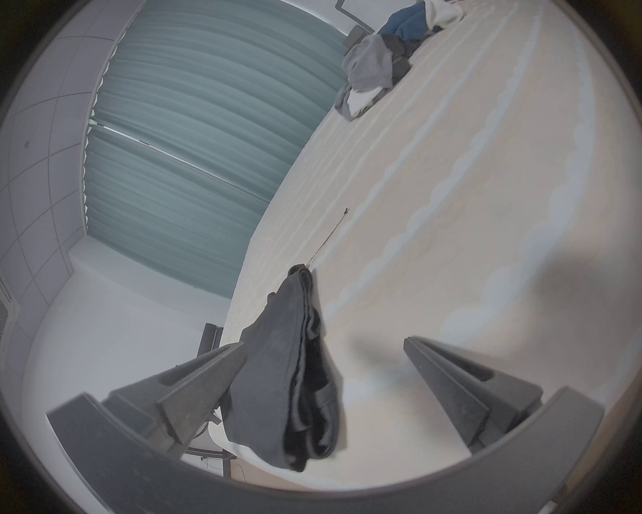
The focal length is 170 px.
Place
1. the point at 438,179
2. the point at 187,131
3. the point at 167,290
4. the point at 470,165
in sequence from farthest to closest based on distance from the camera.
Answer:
the point at 167,290 > the point at 187,131 > the point at 438,179 > the point at 470,165

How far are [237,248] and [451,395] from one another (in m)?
2.102

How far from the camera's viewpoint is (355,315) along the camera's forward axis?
0.133 m

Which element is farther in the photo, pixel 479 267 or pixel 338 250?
pixel 338 250

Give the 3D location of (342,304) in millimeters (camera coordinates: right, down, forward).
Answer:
(19, 42, 151)

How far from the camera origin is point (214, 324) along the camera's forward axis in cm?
200.8

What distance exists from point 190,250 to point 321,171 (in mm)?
2106

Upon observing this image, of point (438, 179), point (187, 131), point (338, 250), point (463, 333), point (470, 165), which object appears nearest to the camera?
point (463, 333)

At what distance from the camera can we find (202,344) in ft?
5.738

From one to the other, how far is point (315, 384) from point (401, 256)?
119mm

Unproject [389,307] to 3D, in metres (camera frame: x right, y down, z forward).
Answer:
(0.046, 0.034, 0.111)

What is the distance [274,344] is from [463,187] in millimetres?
224

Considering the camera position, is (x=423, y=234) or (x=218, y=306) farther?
(x=218, y=306)

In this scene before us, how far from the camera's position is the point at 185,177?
1319mm

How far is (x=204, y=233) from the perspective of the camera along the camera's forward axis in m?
1.698

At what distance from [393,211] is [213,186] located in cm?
181.9

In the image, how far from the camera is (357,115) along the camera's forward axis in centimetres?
33.7

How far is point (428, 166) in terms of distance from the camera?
0.124 metres

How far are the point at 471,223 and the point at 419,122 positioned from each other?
154 millimetres

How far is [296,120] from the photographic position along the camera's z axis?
1.229 metres

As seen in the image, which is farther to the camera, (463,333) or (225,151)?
(225,151)

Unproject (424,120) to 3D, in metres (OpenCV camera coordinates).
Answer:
(0.117, -0.153, 0.144)

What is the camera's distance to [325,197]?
0.294m
